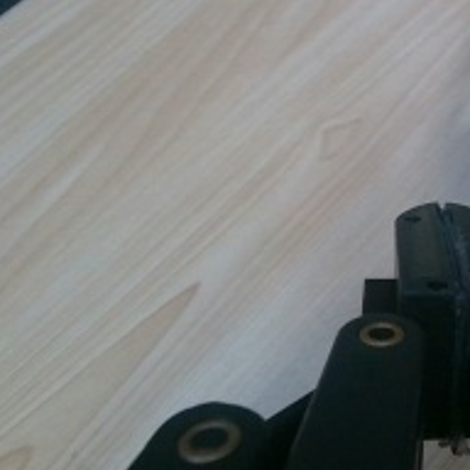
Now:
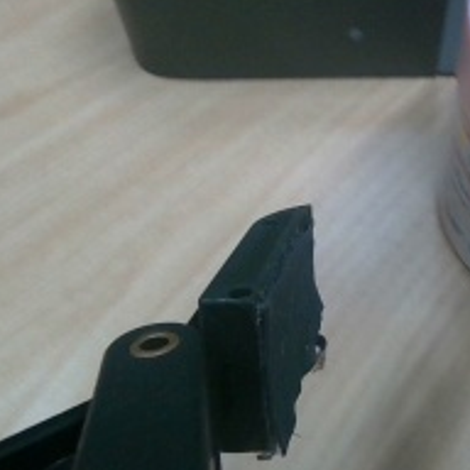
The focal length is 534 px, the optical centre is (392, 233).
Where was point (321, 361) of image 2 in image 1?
out of view
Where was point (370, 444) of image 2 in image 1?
out of view
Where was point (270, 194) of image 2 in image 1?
out of view
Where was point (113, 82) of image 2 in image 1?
out of view
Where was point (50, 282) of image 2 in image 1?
out of view
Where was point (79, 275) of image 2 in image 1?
out of view
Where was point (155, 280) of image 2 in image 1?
out of view
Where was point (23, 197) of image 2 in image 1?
hidden
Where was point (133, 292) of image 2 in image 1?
out of view
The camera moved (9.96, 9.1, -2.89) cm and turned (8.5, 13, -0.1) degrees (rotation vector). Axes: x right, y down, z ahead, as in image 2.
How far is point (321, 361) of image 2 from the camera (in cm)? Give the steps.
Same point in image 1: out of view, so can't triangulate
Depth ≈ 14.3 cm
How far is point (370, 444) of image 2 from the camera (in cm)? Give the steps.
Same point in image 1: out of view, so can't triangulate
Depth ≈ 13.4 cm
